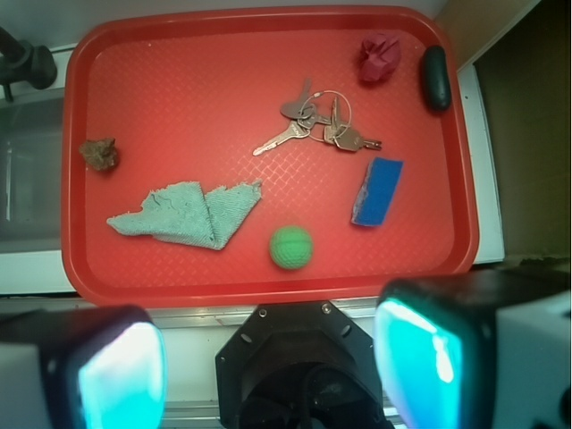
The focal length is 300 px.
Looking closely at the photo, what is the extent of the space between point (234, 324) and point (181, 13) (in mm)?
332

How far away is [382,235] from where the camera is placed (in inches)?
11.58

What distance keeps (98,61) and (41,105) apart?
0.09m

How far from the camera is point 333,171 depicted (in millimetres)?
299

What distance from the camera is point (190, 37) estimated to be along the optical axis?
312 millimetres

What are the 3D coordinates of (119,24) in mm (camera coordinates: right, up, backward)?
(-165, 211, -301)

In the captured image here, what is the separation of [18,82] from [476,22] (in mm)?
499

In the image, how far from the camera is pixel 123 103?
30.5cm

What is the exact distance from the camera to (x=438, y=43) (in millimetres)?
308

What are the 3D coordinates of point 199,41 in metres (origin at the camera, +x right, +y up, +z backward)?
(-0.078, 0.193, -0.311)

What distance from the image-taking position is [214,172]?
0.30 meters

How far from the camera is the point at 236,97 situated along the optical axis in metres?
0.31

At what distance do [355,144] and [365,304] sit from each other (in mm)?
160

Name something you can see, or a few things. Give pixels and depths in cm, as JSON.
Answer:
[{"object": "tray", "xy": [223, 288], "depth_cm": 28.6}, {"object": "rock", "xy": [98, 154], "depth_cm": 27.2}]

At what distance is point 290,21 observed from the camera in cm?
30.8
